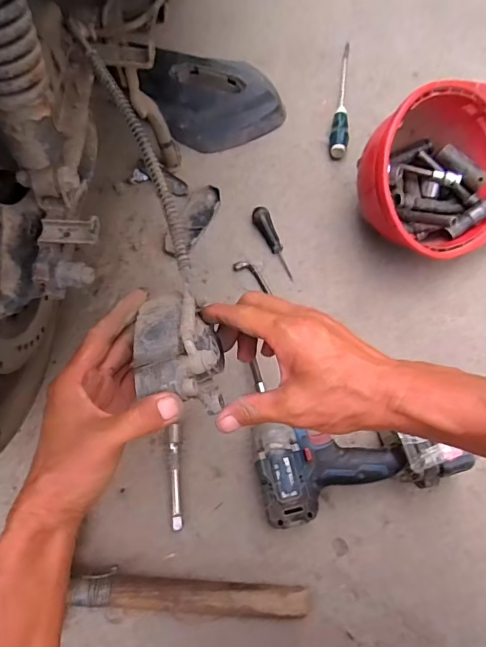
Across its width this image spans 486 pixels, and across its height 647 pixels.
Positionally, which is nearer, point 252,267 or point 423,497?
point 423,497

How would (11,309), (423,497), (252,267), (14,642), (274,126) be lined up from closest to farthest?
1. (14,642)
2. (11,309)
3. (423,497)
4. (252,267)
5. (274,126)

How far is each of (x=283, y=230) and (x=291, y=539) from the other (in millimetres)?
437

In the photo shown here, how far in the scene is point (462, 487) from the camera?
56.6 centimetres

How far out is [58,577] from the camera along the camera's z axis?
30.5cm

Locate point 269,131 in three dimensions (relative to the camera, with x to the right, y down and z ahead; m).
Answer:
(0.045, -0.327, 0.757)

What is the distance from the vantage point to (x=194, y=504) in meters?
0.55

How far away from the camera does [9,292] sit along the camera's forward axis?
35.5 cm

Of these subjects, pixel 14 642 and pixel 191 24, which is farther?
pixel 191 24

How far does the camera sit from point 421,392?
290mm

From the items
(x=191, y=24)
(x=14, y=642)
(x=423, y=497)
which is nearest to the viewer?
(x=14, y=642)

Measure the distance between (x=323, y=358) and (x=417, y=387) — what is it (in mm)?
63

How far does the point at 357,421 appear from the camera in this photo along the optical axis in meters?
0.30

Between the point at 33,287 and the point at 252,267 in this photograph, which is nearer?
the point at 33,287

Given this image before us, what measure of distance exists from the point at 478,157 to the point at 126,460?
2.170ft

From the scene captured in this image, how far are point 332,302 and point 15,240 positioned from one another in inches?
16.85

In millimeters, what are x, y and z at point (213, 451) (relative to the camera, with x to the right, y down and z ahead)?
(-39, 165, 573)

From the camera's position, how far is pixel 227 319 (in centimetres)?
33.8

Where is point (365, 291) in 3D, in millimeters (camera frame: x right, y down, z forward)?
(182, -47, 659)

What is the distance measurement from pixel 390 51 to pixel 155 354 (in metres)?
0.84

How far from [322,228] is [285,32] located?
458 mm

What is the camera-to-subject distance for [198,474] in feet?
1.85

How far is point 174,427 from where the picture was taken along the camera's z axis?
0.57 metres
